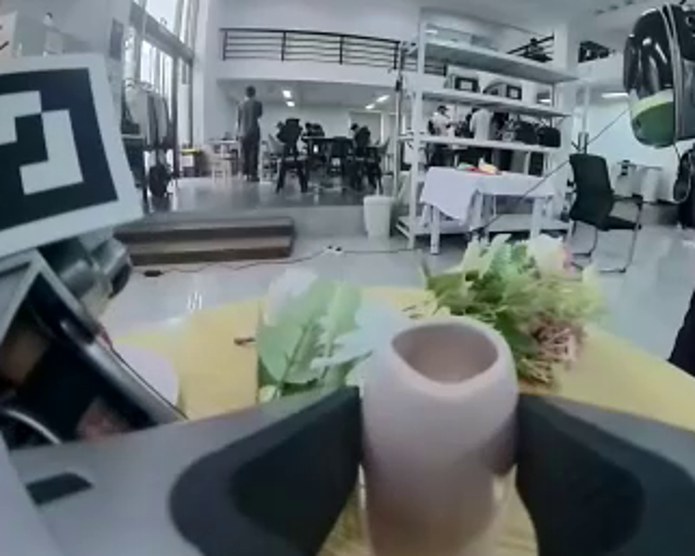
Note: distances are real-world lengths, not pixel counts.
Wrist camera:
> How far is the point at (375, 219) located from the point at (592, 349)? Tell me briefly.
Straight line: 3.04 m.
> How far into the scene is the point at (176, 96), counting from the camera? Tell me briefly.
5.63 m.
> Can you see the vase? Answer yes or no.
Yes
